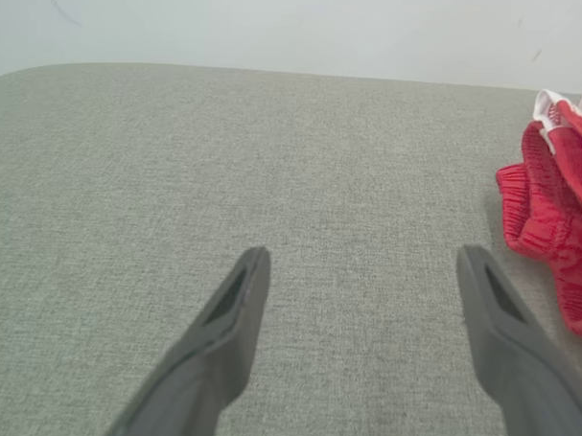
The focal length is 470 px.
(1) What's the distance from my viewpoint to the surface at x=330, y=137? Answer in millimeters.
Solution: 323 mm
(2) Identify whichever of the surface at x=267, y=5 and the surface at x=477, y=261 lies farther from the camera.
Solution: The surface at x=267, y=5
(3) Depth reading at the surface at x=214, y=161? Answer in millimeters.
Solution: 299 mm
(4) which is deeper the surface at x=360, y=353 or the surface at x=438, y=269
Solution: The surface at x=438, y=269
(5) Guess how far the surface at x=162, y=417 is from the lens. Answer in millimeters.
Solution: 68 mm
